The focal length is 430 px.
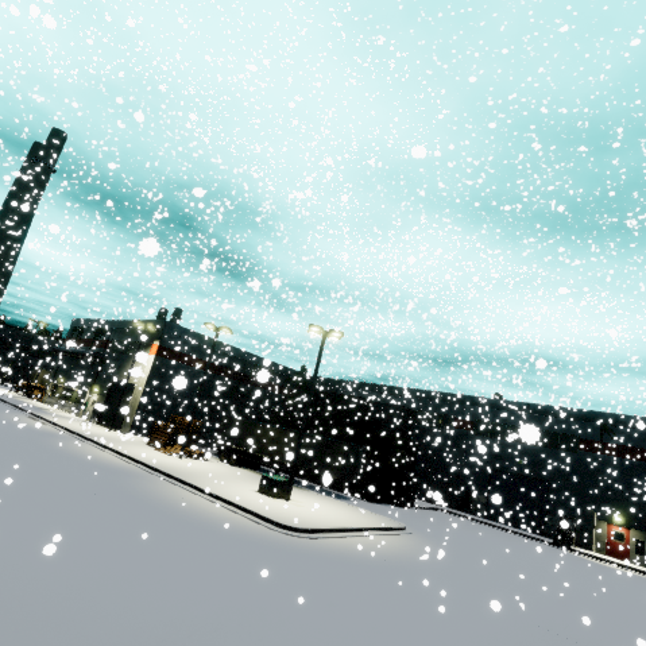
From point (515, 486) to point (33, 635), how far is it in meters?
40.0

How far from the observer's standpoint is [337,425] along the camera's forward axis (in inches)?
1555

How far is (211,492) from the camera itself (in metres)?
21.3

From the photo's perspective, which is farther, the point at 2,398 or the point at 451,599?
the point at 2,398

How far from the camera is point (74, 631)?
7.55m

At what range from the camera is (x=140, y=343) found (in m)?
40.2

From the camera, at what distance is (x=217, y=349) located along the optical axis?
4647 cm

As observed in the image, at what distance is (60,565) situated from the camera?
32.6 feet

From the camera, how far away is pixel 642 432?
34549 mm

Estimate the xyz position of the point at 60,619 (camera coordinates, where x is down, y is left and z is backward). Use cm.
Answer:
(530, 469, -781)

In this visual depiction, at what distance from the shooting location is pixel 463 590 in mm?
15824

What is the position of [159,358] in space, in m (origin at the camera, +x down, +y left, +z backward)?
(3.42, 15.63, -41.41)

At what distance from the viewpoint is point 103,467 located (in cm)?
2269

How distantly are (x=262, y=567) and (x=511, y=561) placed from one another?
1677 centimetres

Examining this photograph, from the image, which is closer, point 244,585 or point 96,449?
point 244,585

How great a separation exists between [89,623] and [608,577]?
95.4 feet

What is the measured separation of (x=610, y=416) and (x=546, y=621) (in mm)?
27145

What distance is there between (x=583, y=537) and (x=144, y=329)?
41084 millimetres

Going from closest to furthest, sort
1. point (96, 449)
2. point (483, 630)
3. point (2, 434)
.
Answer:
1. point (483, 630)
2. point (2, 434)
3. point (96, 449)

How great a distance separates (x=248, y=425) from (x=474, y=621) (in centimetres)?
2927

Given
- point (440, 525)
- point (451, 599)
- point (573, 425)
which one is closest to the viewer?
point (451, 599)

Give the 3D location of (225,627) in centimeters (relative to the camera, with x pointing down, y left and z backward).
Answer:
(622, 198, -892)

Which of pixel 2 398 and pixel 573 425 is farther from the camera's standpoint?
pixel 2 398
